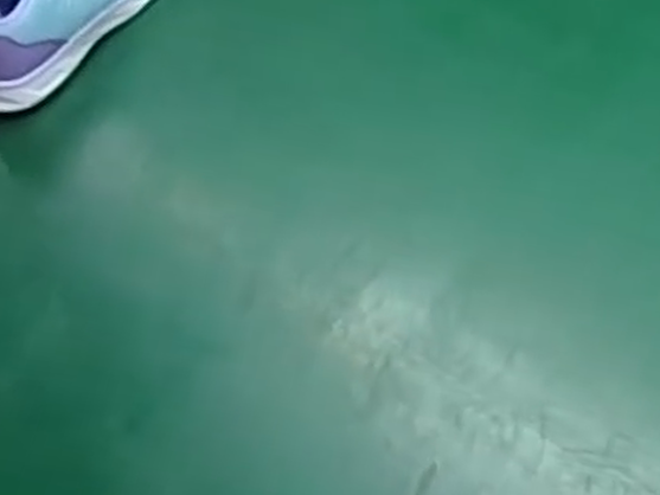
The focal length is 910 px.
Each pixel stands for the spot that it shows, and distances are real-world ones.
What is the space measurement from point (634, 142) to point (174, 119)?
0.304m

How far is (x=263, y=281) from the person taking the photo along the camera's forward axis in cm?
52.5

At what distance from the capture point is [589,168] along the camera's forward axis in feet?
1.755

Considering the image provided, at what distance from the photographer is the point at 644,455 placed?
0.419 meters

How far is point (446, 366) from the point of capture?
0.473 m

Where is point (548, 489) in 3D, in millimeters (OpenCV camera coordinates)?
(101, 113, 421)

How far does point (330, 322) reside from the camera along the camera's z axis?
1.648 feet

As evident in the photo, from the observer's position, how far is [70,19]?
0.661 metres

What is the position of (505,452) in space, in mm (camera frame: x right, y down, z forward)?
(85, 99, 438)

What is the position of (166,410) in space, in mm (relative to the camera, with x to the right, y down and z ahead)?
(-84, 84, 484)

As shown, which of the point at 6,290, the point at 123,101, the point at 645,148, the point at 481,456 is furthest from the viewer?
the point at 123,101

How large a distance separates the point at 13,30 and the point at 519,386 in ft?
1.371

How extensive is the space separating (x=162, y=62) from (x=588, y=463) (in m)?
0.416

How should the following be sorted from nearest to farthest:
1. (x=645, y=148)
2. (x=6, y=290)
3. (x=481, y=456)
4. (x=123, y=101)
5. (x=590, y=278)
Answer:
(x=481, y=456)
(x=590, y=278)
(x=645, y=148)
(x=6, y=290)
(x=123, y=101)

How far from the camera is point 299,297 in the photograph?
515 mm

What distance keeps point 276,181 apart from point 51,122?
19.8cm

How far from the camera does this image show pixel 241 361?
49.4cm

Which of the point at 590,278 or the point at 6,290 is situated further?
the point at 6,290

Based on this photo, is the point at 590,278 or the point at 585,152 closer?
the point at 590,278

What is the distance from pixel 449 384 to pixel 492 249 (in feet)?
0.290

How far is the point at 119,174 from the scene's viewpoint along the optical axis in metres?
0.621

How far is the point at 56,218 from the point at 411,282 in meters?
0.255

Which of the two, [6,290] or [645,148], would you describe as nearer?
[645,148]
